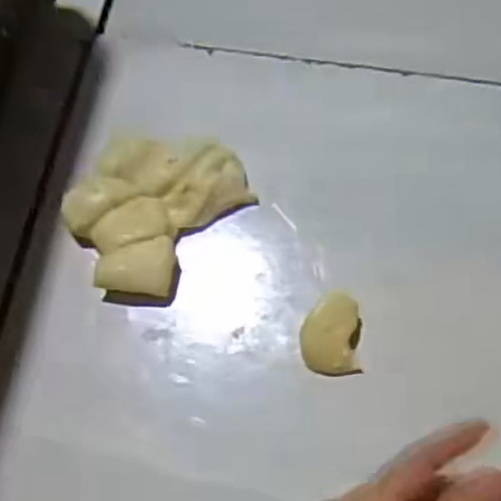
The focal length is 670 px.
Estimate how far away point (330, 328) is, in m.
0.388
